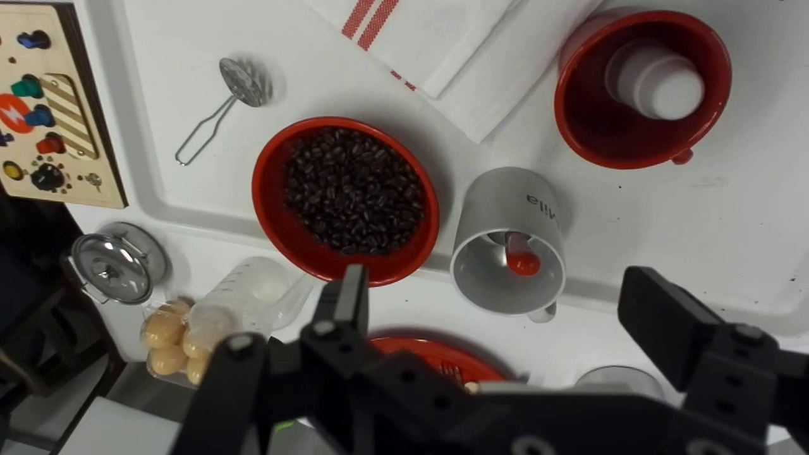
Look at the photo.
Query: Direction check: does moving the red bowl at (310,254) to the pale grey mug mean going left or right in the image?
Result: right
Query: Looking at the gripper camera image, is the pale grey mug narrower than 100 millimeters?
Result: yes
